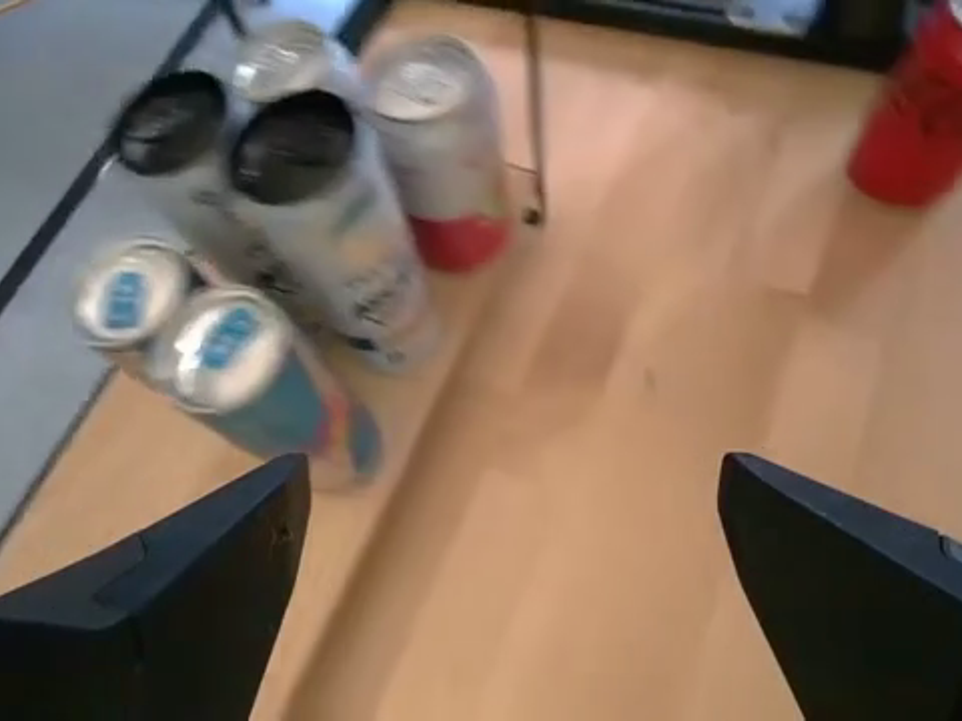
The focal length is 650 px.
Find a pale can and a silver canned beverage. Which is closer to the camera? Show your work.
Pale can: pixel (433, 99), depth ≈ 28.6 cm
Silver canned beverage: pixel (309, 177), depth ≈ 23.6 cm
Depths: 23.6 < 28.6
Closer to the camera: silver canned beverage
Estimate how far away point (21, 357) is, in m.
1.507
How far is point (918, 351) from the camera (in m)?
0.367
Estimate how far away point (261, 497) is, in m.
0.086
